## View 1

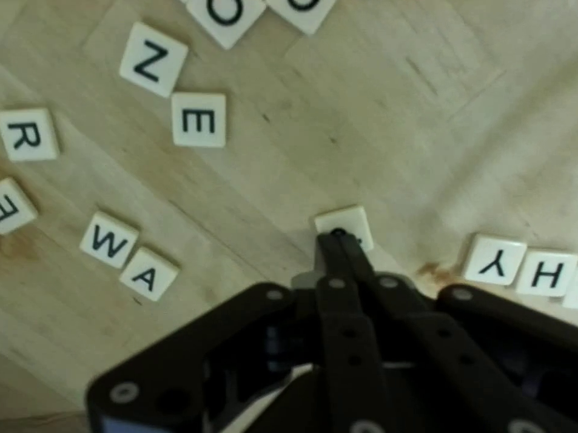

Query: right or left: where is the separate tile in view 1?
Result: Left.
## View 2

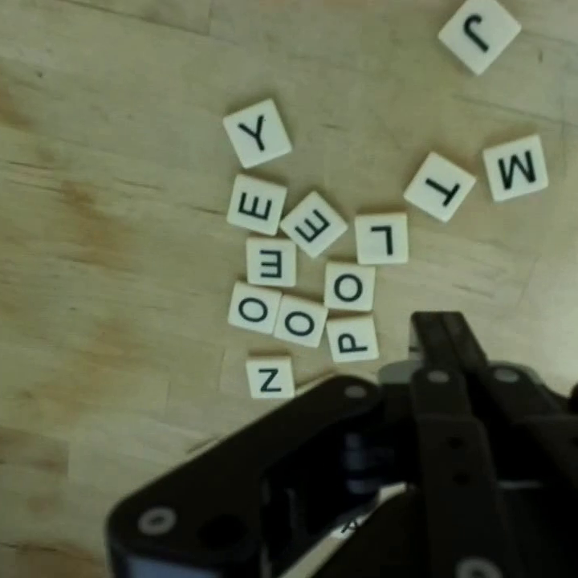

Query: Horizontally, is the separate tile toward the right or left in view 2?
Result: Right.
